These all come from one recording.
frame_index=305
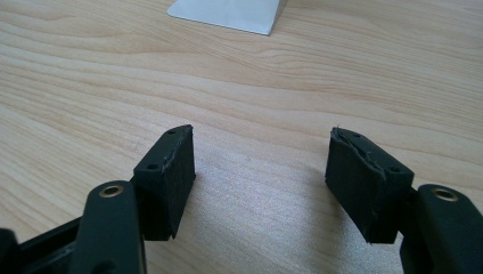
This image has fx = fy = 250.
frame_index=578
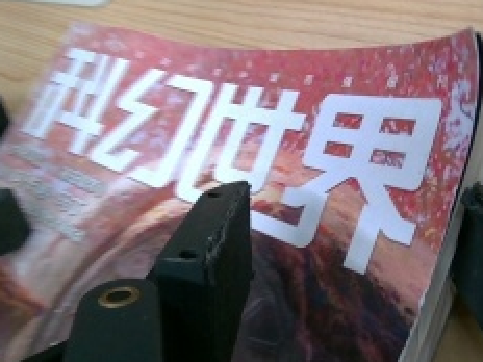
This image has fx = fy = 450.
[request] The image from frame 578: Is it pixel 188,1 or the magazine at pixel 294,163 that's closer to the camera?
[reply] magazine at pixel 294,163
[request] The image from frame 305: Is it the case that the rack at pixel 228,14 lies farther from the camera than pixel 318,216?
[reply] Yes
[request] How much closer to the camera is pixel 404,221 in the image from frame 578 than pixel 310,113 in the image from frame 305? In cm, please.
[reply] 3.7
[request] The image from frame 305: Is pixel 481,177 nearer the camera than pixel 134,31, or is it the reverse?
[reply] pixel 481,177
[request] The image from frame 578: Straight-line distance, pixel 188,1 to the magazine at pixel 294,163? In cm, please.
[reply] 10.2
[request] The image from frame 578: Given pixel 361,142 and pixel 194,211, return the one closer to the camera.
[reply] pixel 194,211
